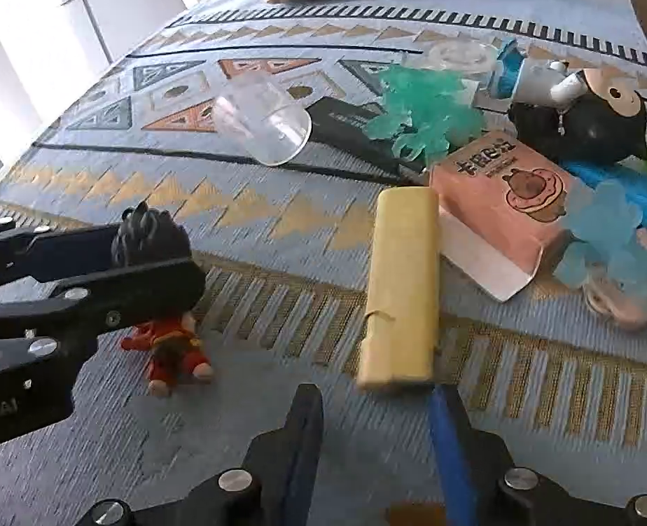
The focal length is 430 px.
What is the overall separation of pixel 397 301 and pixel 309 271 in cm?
4.1

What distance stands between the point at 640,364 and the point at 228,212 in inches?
6.86

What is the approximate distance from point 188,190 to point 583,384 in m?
0.188

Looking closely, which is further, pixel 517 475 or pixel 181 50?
pixel 181 50

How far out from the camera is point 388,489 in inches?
4.29

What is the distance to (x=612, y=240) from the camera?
0.114 meters

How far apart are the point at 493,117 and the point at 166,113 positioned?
19.9cm

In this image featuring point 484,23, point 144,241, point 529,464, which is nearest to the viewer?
point 529,464

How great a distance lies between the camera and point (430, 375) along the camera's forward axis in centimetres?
11.8

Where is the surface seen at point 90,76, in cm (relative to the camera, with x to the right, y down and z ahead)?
(-58.2, -46.0, 88.3)

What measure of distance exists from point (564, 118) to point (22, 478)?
0.260 metres

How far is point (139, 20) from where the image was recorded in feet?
2.971

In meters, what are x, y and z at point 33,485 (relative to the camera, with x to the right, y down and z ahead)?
(-0.117, 0.083, 0.125)

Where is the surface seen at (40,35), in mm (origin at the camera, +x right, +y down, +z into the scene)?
(-694, -548, 765)

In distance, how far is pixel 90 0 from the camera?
2.518 ft

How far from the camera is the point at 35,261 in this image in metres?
0.138

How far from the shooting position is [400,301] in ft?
0.433

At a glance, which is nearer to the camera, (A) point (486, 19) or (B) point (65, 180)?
(B) point (65, 180)

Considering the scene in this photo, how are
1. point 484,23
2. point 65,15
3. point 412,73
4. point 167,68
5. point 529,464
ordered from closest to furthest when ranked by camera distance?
point 529,464 → point 412,73 → point 484,23 → point 167,68 → point 65,15

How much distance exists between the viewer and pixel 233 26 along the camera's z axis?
1.109 ft

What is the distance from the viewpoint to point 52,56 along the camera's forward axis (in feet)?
2.713

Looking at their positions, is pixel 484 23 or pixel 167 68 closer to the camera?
pixel 484 23

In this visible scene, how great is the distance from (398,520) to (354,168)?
14.3 cm
